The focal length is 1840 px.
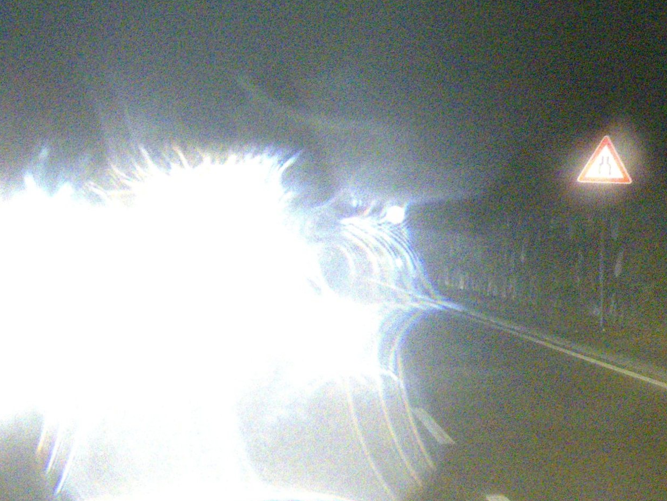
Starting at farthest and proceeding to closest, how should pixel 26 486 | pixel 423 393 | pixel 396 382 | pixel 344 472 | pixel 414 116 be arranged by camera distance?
1. pixel 414 116
2. pixel 396 382
3. pixel 423 393
4. pixel 344 472
5. pixel 26 486

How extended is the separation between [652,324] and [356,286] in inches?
1541

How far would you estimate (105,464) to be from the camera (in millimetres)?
12369

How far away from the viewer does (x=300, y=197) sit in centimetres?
6722

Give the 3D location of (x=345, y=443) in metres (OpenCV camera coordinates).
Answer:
(0.09, 1.46, 14.03)

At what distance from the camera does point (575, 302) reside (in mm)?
33947

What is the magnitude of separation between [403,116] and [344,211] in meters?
4.05

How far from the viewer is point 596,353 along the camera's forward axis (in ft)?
82.2

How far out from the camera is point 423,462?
506 inches

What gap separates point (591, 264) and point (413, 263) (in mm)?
34720

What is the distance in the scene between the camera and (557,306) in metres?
35.2

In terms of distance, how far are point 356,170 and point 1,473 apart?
5555cm

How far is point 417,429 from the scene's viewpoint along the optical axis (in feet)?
49.2

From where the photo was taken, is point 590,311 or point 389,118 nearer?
point 590,311

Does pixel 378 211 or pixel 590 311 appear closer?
pixel 590 311

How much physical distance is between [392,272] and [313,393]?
48553 mm

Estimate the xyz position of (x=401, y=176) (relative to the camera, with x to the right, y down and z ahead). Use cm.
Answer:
(247, -269, 6723)

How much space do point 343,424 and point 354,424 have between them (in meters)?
0.42

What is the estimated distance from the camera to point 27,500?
425 inches

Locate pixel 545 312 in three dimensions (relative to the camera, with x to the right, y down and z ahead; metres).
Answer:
(3.95, 1.14, 34.22)

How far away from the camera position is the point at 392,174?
67170mm

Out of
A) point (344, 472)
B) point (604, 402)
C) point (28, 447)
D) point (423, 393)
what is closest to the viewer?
point (344, 472)

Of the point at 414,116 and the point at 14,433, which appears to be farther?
the point at 414,116
